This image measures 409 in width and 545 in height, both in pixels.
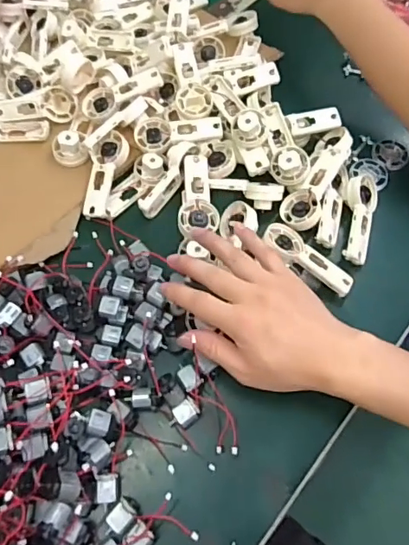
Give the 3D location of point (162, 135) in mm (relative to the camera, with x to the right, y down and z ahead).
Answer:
(-46, -151, 515)

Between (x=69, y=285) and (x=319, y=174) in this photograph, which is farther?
(x=319, y=174)

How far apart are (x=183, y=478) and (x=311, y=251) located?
0.748 ft

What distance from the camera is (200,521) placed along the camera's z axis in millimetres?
401

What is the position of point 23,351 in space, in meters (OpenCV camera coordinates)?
(-0.159, 0.067, 0.436)

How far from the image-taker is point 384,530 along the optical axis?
1089mm

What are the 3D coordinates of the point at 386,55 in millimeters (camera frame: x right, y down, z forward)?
(181, -219, 470)

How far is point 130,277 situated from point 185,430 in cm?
14.1

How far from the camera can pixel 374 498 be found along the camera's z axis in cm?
110.7

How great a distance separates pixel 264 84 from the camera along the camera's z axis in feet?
1.760

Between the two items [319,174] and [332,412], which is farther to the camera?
[319,174]

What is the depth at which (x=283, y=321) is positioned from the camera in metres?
0.383

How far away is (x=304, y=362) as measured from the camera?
1.254 ft

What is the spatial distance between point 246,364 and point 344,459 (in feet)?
2.843

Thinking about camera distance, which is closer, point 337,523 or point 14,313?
point 14,313

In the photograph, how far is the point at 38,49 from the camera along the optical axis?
576mm

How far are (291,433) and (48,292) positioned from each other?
0.813 ft

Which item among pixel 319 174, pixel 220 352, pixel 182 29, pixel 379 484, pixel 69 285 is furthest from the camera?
pixel 379 484

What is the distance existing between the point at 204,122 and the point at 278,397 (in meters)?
0.291

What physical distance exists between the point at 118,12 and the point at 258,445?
1.739 feet

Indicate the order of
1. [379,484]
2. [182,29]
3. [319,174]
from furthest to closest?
[379,484] → [182,29] → [319,174]

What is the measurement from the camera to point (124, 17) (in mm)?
591

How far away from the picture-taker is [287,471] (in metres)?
0.414
